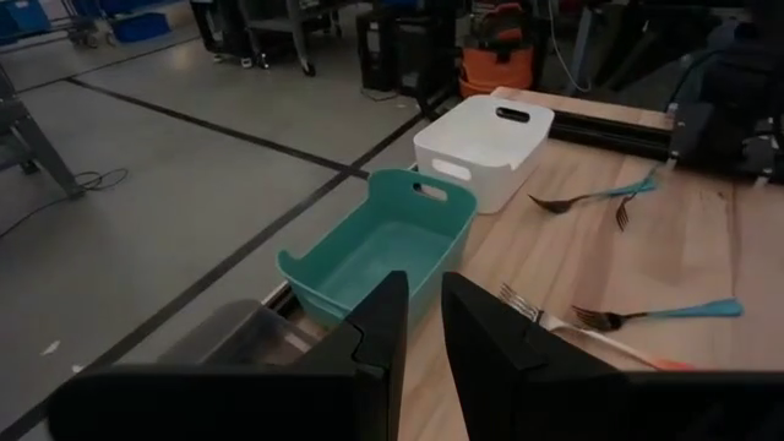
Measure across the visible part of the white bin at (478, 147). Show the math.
Actual size ≈ 15.2 cm
Edges: (446, 114), (530, 171)
Apparent size = sqrt((530 - 446)^2 + (171 - 114)^2) = 102 px
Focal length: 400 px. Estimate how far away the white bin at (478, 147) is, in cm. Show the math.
Distance from the camera = focal length * actual size / apparent size = 400 * 15.2 / 102 = 59.6 cm
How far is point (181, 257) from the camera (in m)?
1.77
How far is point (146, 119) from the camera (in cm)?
301.0
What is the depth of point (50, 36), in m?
4.84
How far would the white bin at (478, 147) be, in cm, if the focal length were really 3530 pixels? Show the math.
Distance from the camera = focal length * actual size / apparent size = 3530 * 15.2 / 102 = 526.0 cm
